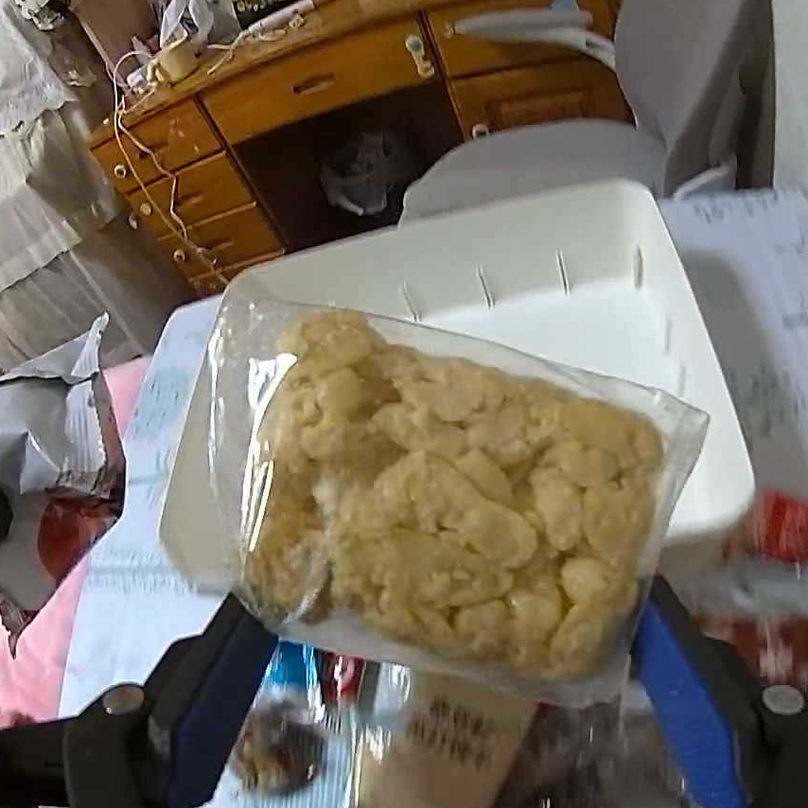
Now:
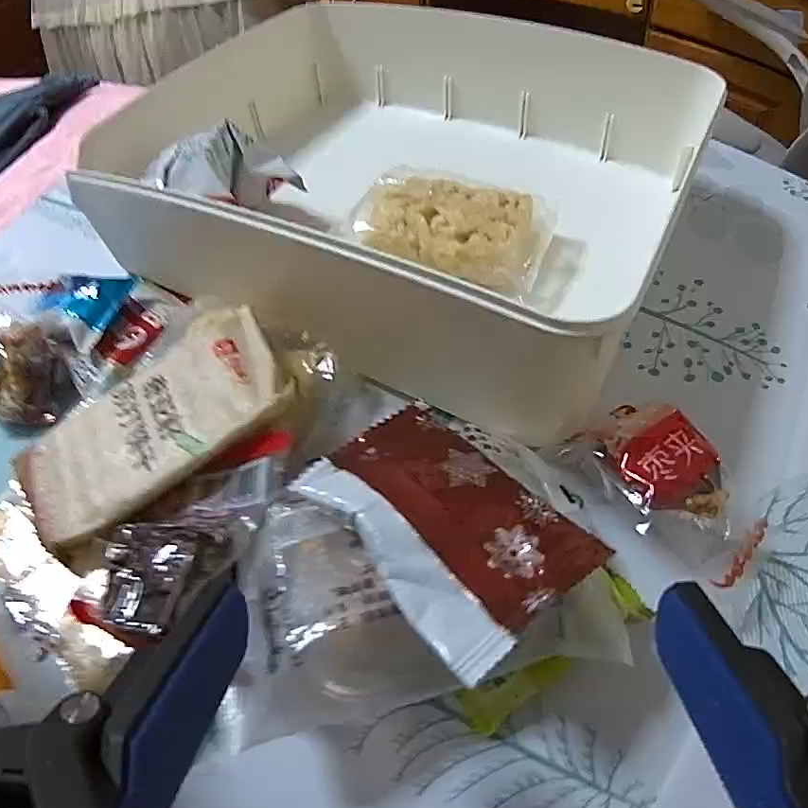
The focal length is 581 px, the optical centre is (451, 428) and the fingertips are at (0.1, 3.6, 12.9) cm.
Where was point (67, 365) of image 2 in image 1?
[301, 724]
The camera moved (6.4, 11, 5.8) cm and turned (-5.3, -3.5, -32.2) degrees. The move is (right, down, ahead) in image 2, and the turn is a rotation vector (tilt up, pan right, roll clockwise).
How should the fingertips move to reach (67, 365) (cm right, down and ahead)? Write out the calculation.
Same point in image 1: (301, 724)
Lens distortion: too large to triangulate
Depth by eye ≈ 25.9 cm
Right of the camera ≈ -20.5 cm
Down from the camera ≈ -3.3 cm
Offset = (right, down, depth) − fingertips = (-20.5, -3.3, 25.9) − (0.1, 3.6, 12.9) = (-20.6, -6.9, 13.0) cm
Would the fingertips close on that exact spot? no
